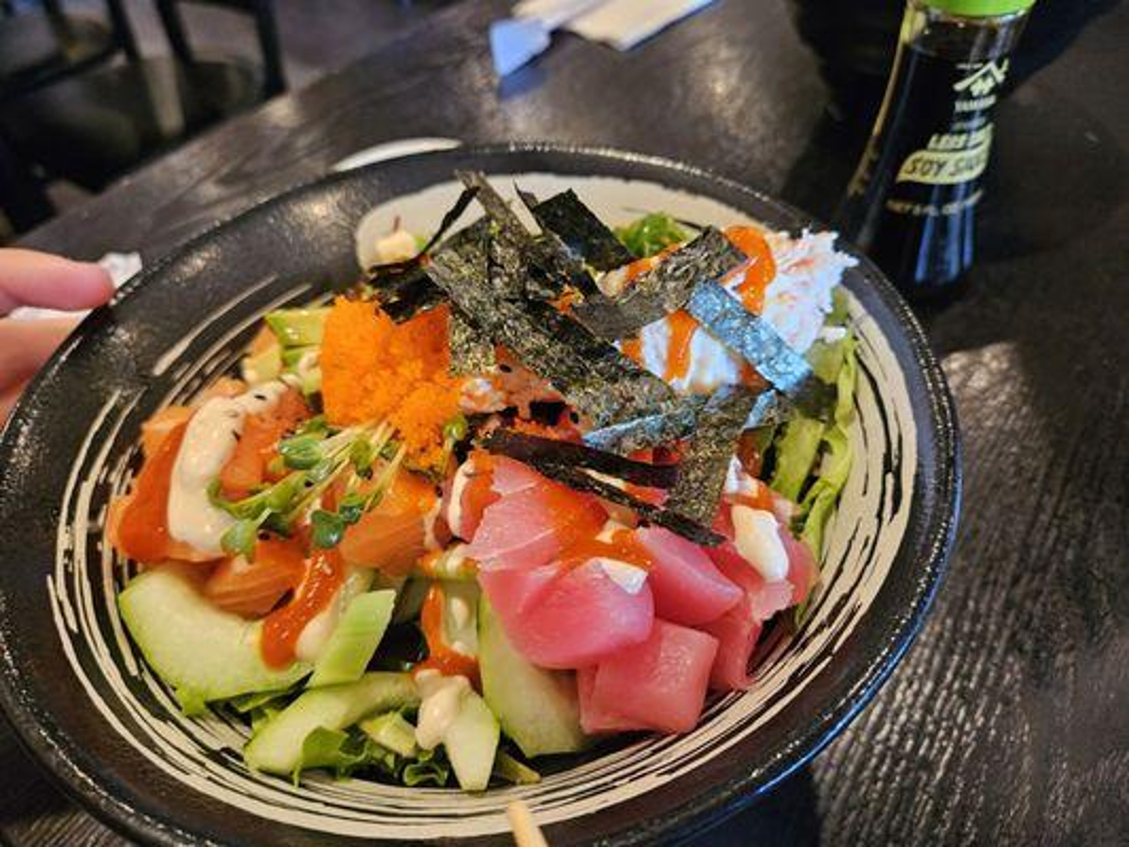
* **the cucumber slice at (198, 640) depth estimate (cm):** 36
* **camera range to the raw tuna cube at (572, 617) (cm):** 33
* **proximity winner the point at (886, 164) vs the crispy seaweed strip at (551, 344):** crispy seaweed strip at (551, 344)
